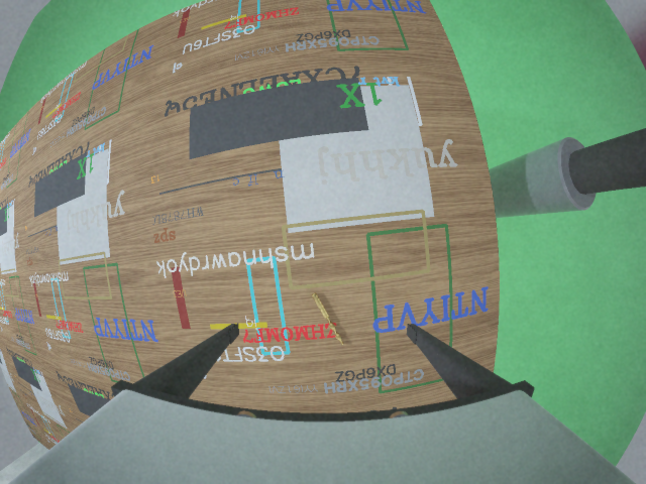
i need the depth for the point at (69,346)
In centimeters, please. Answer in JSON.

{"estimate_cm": 23.9}

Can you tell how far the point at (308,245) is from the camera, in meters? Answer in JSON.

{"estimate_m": 0.223}

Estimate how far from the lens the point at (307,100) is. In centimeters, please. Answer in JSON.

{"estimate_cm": 21.9}

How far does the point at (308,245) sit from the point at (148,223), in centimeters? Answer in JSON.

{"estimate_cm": 17.0}

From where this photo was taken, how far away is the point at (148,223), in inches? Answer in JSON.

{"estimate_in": 8.9}

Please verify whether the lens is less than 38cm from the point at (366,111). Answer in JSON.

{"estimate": true}

